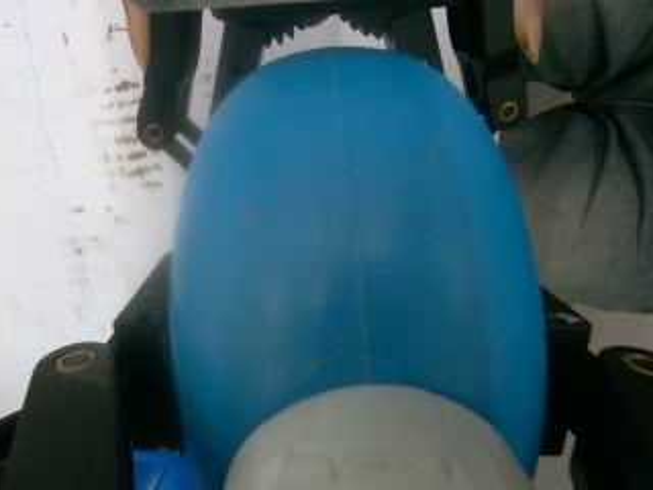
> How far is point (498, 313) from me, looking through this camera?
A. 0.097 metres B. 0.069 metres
B
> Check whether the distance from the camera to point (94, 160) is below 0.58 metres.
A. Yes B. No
A
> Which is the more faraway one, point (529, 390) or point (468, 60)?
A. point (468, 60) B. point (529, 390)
A
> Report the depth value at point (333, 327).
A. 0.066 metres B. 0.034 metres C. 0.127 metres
A
